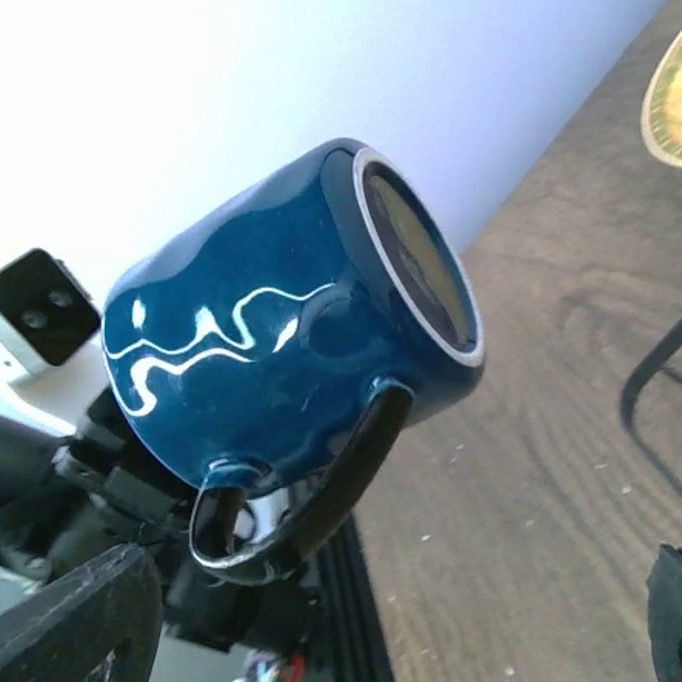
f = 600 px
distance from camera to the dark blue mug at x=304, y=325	144 mm.
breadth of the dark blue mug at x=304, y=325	108 mm.
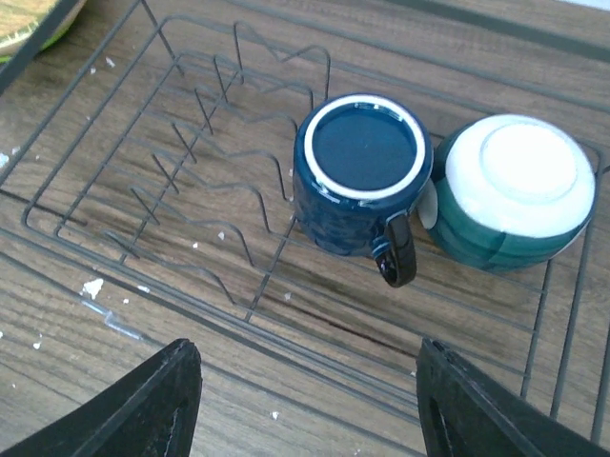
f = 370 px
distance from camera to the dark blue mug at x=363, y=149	219 mm.
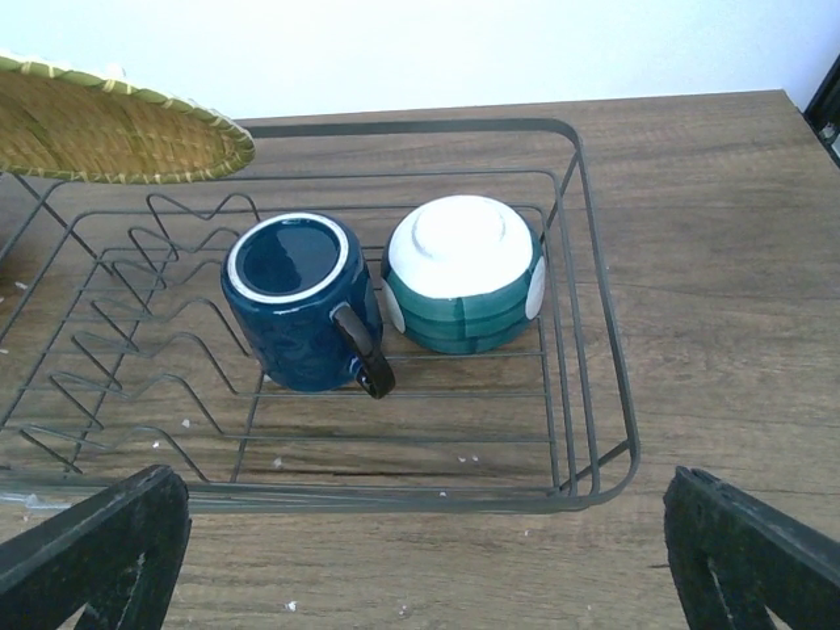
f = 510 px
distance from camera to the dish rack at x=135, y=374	381 mm.
